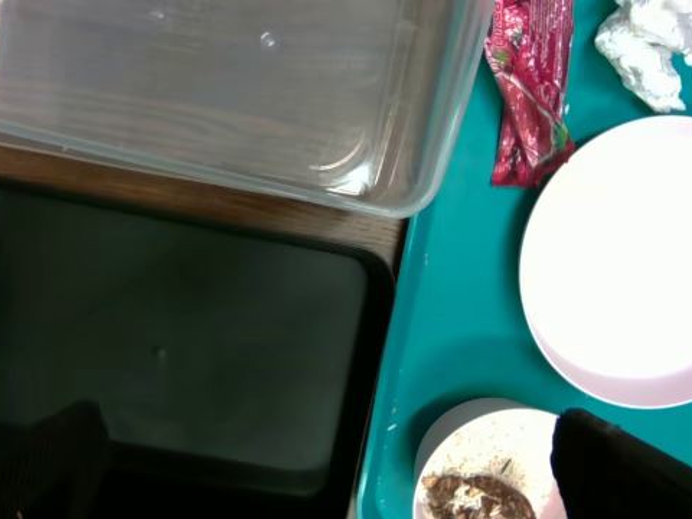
Input: If the black tray at (x=196, y=323) were slid sideways to the farther side edge of the photo, which edge would it reach, left or right? Format: JSON
Output: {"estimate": "right"}
Input: To look directly at the small white tissue at (x=655, y=28), should a person sharing the camera's viewpoint turn left or right? Format: JSON
Output: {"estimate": "right"}
